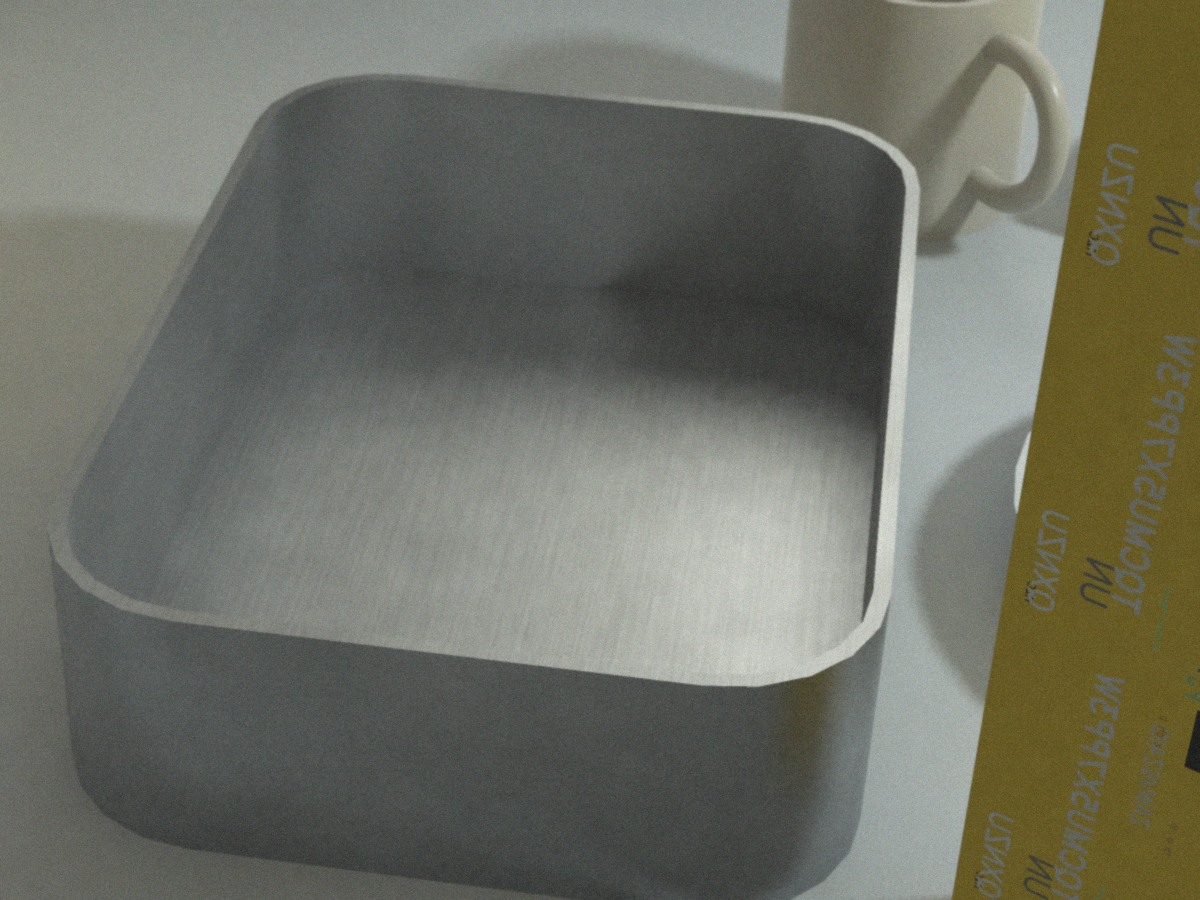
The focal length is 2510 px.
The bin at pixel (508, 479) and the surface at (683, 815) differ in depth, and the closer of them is the surface at (683, 815).
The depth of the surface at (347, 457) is 71.9 cm.
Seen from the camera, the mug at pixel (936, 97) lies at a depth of 80.4 cm.
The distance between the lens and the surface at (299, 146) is 76.2 cm.
